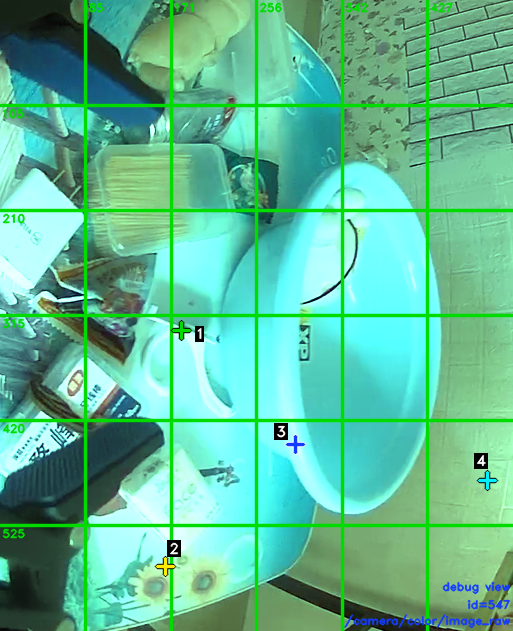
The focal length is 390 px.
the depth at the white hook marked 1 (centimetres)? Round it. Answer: 23 cm.
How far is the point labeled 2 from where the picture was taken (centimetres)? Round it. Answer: 23 cm.
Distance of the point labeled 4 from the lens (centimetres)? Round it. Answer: 61 cm.
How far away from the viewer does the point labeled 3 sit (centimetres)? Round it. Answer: 19 cm.
